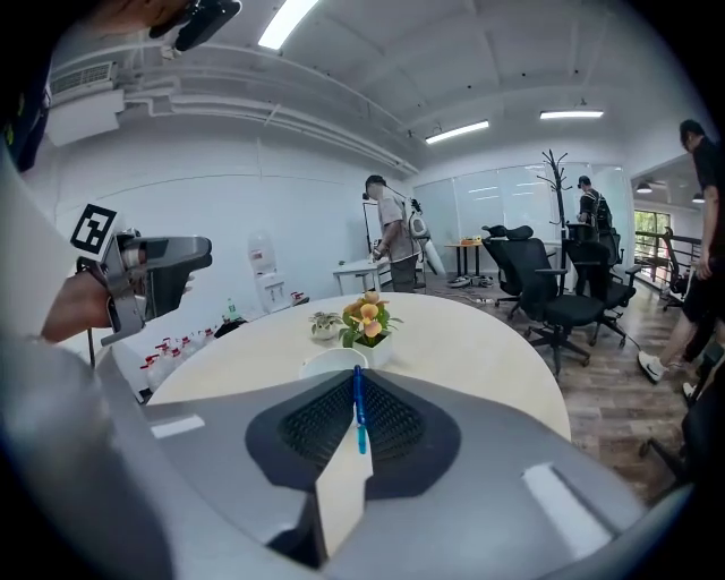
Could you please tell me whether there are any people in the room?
Yes, there are.

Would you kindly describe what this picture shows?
A wide-angle view from a gripper shows a blue pen-like object held over a round table with potted plants, in a bright room with office chairs and several people.

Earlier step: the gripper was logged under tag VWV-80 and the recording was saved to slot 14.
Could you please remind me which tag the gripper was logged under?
The gripper was logged under tag VWV-80.

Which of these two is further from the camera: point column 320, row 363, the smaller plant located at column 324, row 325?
smaller plant located at column 324, row 325

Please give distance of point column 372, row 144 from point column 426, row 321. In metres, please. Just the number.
3.20

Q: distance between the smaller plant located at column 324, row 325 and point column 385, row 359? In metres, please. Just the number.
0.19

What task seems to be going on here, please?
Moving a blue pen-like object with a gripper

